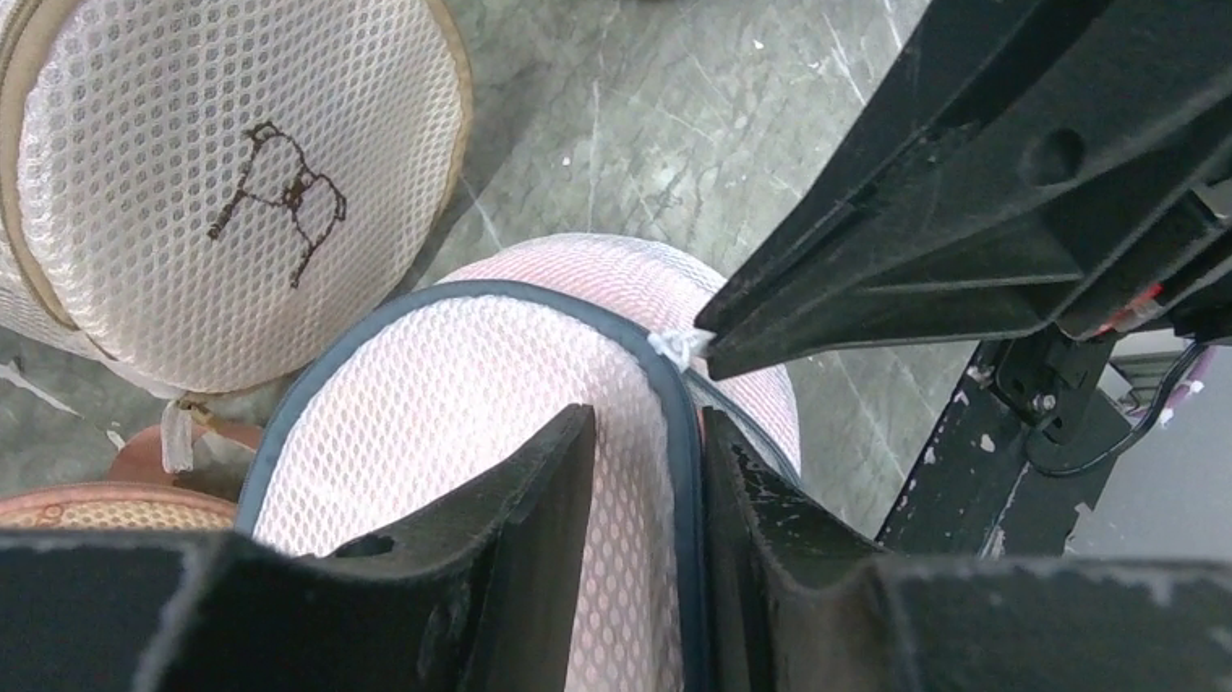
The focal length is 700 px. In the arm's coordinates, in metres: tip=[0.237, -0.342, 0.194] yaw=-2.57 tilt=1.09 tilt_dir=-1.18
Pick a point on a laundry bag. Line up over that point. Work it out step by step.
Laundry bag: at (547, 331)
Spot straight below the gripper: (647, 418)
Gap right in the picture ~ -0.021 m
Gap up in the picture ~ 0.018 m
Picture right, in the arm's axes = (cos(yaw), sin(yaw)) = (cos(-2.57), sin(-2.57)) = (-0.841, -0.541)
Picture up, in the arm's axes = (-sin(yaw), cos(yaw)) = (0.541, -0.841)
Move = gap right * picture right + gap up * picture up = -0.021 * (-0.841, -0.541) + 0.018 * (0.541, -0.841) = (0.027, -0.004) m
Target = tip + move = (0.237, -0.342) + (0.027, -0.004) = (0.264, -0.346) m
Distance to move = sqrt(0.027**2 + (-0.004)**2) = 0.027 m
Lined up before the move (within 0.02 m)? 0.027 >= 0.02, so no
